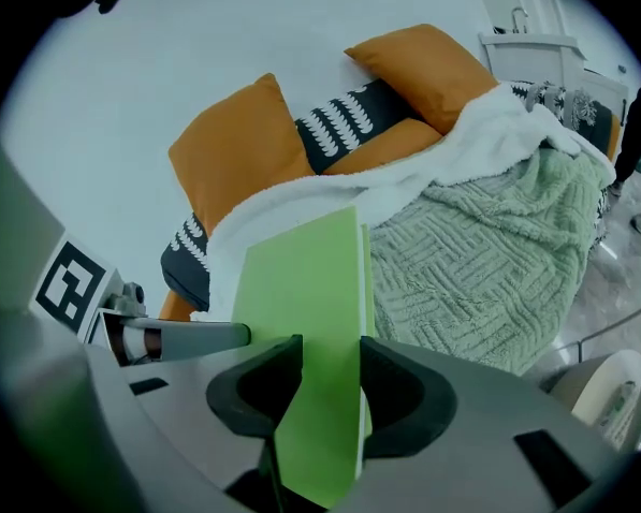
Find the distance between the point at column 376, row 314 and the book at column 306, row 289. Measure in m. Use a full sentence. If something is missing from the image, reply 'absent'.
Answer:
As the crow flies, the point at column 376, row 314 to the book at column 306, row 289 is 0.153m.
dist the point at column 407, row 191 to the point at column 456, row 198, in m? Use a full sentence.
Answer:
In the real scene, the point at column 407, row 191 and the point at column 456, row 198 are separated by 0.101m, point to point.
what depth is the point at column 459, row 148 at
Measure in m. Use a full sentence.
Answer:
As far as I can tell, the point at column 459, row 148 is 0.247m from the camera.
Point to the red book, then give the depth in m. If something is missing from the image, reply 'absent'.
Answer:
absent
